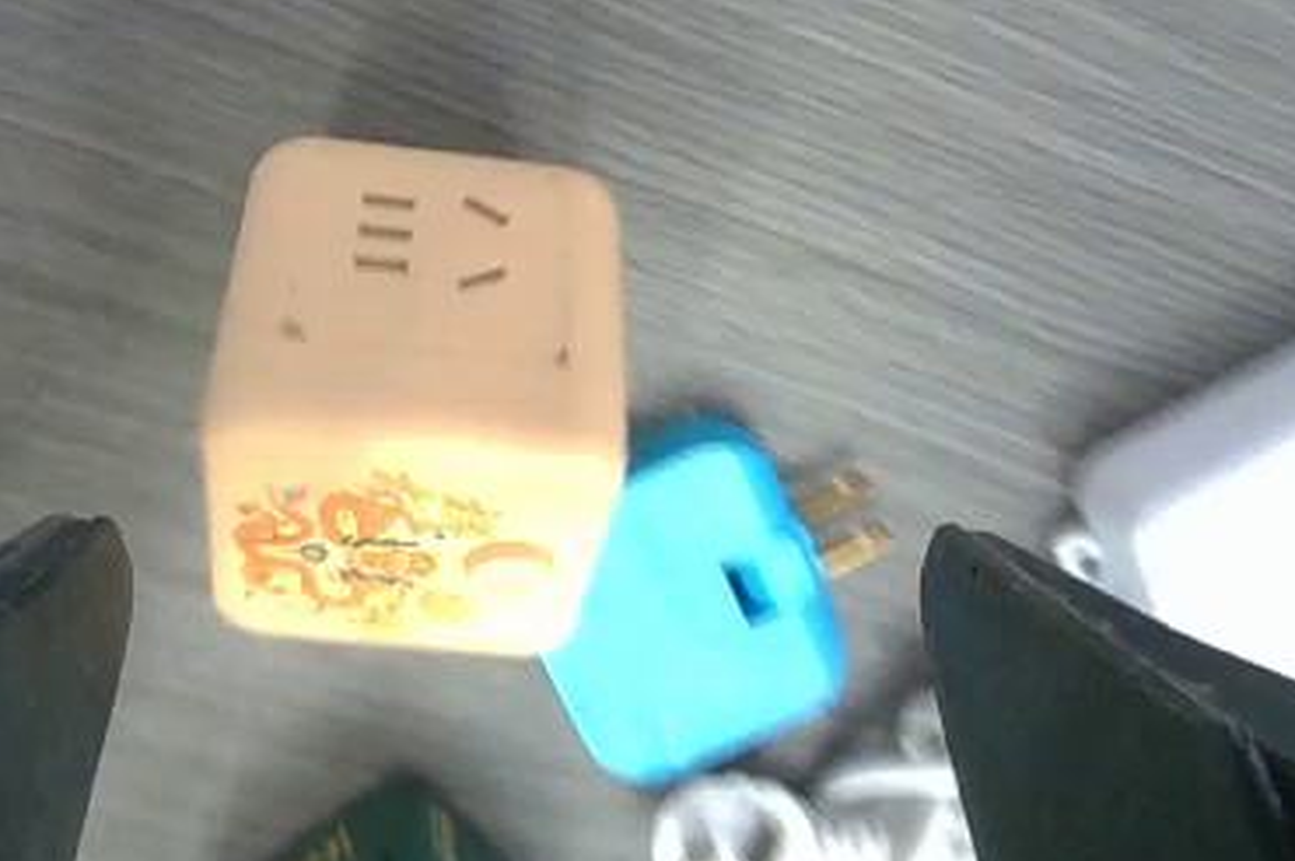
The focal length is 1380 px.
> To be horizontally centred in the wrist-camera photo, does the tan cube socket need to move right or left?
right
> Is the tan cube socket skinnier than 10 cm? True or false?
true
